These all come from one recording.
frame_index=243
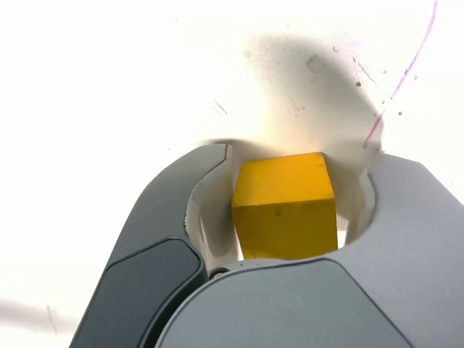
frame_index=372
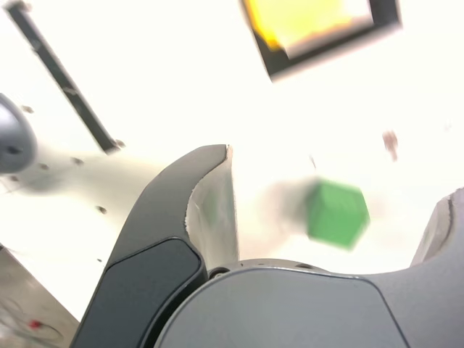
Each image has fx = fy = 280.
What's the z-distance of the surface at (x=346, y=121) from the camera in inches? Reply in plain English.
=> Around 9.1 inches.
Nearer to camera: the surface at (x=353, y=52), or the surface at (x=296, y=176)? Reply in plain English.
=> The surface at (x=353, y=52) is the nearer one.
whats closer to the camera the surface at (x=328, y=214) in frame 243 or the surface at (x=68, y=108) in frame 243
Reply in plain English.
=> It looks like the surface at (x=328, y=214) in frame 243 is nearer.
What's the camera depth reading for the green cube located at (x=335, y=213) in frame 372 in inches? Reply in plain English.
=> 9.0 inches, roughly.
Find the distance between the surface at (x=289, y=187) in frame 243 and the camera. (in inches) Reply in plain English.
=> Roughly 4.4 inches.
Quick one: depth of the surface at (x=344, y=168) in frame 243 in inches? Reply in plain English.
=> The surface at (x=344, y=168) in frame 243 sits about 5.1 inches away.
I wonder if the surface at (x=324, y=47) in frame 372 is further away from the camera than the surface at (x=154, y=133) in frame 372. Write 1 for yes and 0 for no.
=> 0
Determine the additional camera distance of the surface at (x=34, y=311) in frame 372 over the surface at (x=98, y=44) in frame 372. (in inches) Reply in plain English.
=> The gap is 74.7 inches.
